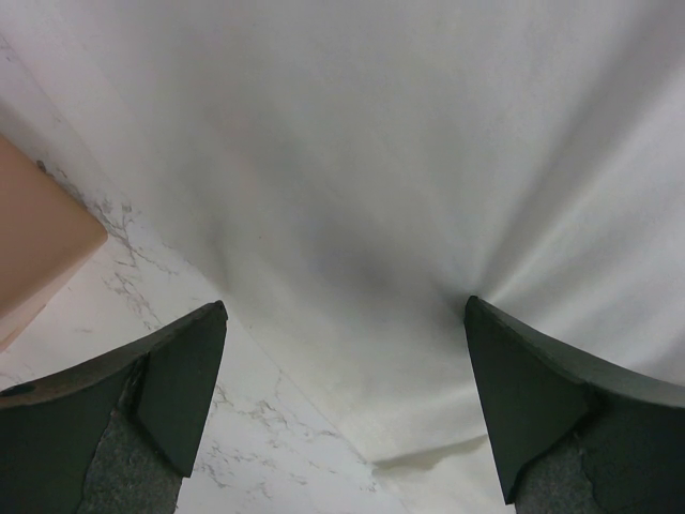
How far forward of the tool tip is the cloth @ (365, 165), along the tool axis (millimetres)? 25 mm
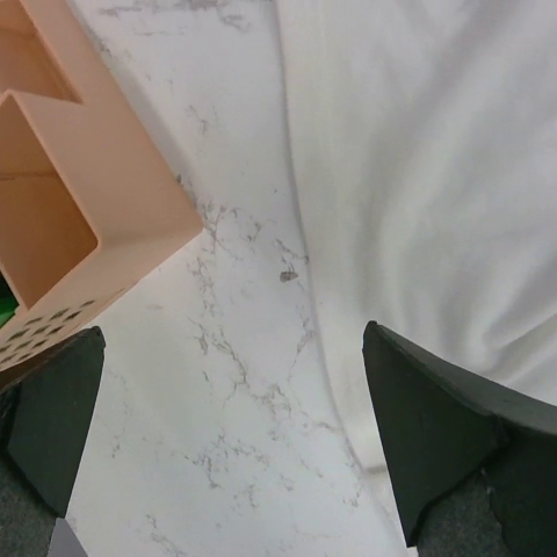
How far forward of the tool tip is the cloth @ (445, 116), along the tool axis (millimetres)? 107 mm
